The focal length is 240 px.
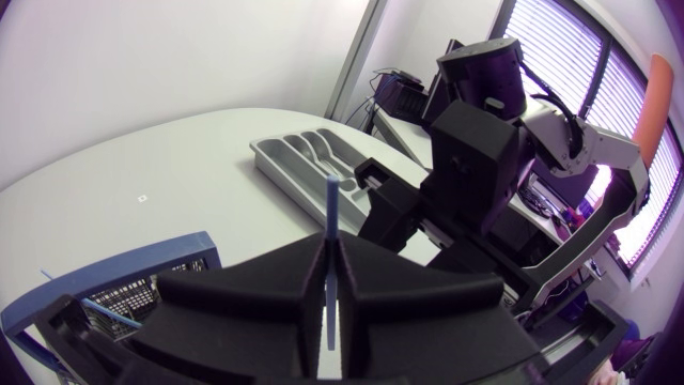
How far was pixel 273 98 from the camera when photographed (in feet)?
3.11

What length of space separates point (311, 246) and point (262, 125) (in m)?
0.71

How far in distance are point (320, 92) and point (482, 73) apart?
1.13 m

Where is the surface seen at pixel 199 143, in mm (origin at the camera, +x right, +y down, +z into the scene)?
(-340, -79, 554)

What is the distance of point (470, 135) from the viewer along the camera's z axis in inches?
3.97

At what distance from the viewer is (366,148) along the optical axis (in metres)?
0.85

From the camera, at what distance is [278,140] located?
0.58 m

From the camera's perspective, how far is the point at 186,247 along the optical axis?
0.13 meters

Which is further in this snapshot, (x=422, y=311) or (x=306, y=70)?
(x=306, y=70)

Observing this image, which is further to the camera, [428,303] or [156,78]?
[156,78]

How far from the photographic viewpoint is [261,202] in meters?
0.47

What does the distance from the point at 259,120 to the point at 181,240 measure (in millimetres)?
685

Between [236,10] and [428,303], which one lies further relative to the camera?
[236,10]

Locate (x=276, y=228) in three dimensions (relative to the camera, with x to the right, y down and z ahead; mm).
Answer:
(-104, 100, 436)

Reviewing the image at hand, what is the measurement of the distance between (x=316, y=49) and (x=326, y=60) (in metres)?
0.11

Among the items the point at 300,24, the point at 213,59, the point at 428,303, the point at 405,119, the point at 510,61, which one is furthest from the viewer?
the point at 405,119

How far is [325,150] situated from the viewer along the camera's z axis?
0.67 metres

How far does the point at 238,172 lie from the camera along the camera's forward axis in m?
0.52

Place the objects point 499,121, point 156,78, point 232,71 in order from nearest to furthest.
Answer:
point 499,121 < point 156,78 < point 232,71

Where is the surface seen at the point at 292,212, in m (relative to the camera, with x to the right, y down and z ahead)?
(-0.080, 0.076, 0.483)

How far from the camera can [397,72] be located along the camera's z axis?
4.373ft

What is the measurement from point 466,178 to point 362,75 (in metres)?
1.48

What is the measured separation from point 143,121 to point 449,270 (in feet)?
2.45
